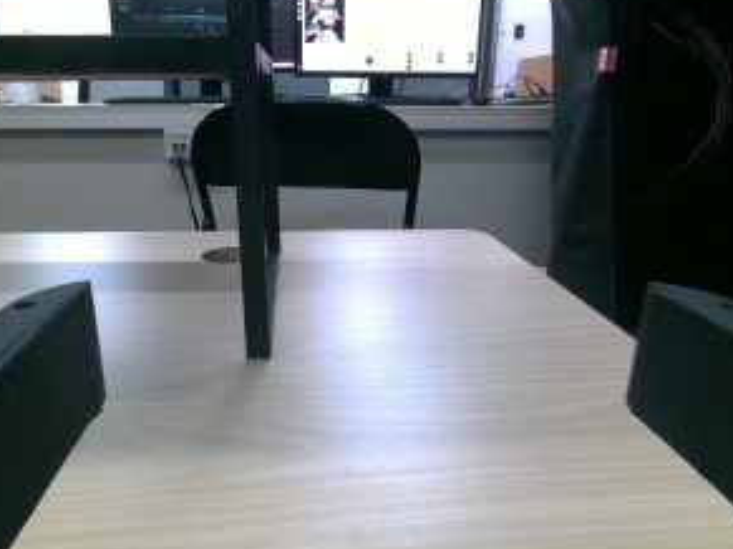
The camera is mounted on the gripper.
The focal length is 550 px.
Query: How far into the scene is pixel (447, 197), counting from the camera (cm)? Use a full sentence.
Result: In this image, the depth of pixel (447, 197) is roughly 150.8 cm.
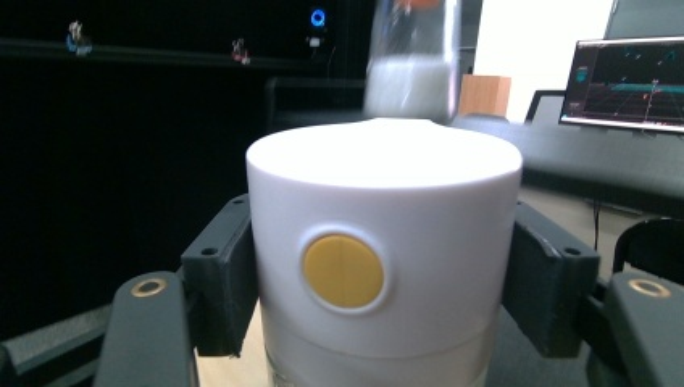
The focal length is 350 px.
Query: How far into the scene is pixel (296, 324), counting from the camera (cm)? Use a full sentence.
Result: In this image, the depth of pixel (296, 324) is roughly 7.0 cm.
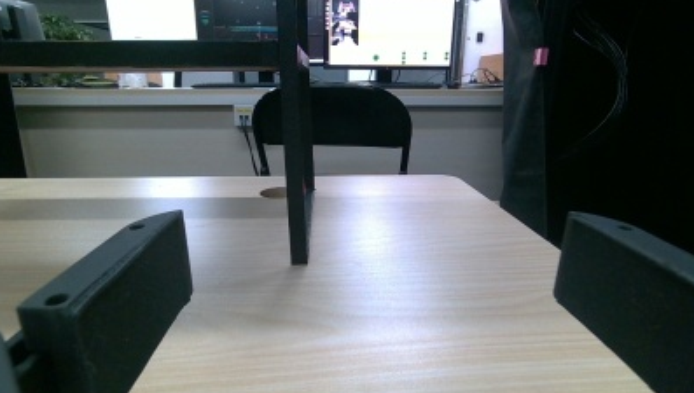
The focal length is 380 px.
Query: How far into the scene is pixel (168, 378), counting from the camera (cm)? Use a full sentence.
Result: In this image, the depth of pixel (168, 378) is roughly 15.5 cm.
